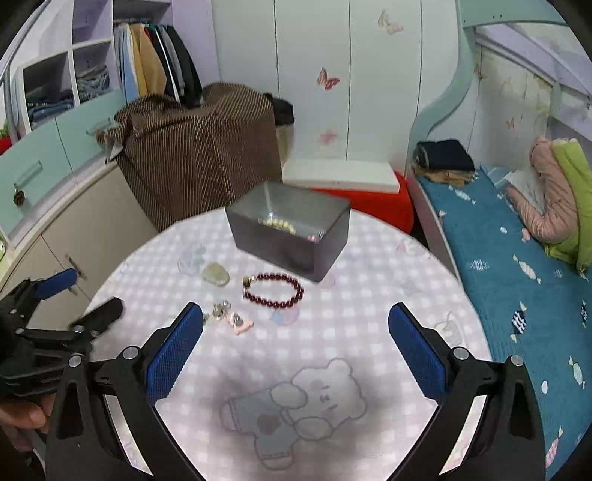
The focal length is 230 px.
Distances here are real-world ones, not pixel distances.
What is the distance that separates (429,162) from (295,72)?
0.85 meters

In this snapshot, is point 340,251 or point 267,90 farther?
point 267,90

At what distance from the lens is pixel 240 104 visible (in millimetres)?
735

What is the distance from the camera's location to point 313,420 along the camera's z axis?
16.0cm

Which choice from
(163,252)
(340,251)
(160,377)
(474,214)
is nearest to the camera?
(160,377)

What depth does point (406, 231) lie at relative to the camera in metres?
1.18

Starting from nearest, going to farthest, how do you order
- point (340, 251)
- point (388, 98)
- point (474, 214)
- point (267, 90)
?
point (340, 251), point (474, 214), point (388, 98), point (267, 90)

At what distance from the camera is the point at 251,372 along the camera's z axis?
0.20m

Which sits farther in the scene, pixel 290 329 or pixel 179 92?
pixel 179 92

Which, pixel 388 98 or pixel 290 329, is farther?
pixel 388 98

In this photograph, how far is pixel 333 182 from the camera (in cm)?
112.3

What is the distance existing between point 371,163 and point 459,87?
0.75m

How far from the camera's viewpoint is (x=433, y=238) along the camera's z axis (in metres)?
0.85

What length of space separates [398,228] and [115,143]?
139.9cm

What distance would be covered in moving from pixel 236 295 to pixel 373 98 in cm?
125.2

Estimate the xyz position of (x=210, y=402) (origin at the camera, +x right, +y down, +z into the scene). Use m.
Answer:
(-0.083, 0.158, 0.174)

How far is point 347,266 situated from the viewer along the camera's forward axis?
29.7 centimetres

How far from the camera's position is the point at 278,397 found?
181 mm

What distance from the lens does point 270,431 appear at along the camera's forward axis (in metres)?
0.15

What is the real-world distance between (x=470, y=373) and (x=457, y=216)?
0.98 meters

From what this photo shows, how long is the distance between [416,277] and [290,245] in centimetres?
16.9

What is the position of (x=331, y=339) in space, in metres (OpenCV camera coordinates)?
(0.036, 0.103, 0.224)

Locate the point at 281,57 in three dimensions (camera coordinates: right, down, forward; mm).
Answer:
(-78, -990, 969)
